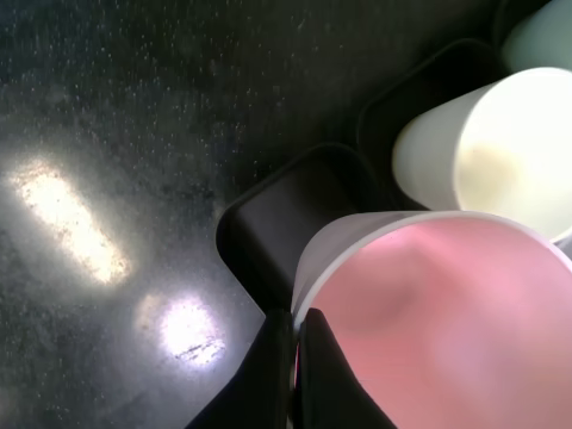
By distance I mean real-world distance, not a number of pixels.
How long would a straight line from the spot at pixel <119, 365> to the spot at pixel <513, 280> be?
213mm
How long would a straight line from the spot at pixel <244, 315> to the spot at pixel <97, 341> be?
88mm
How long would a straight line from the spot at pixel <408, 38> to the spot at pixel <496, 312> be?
170mm
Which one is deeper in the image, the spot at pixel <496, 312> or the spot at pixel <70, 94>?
the spot at pixel <70, 94>
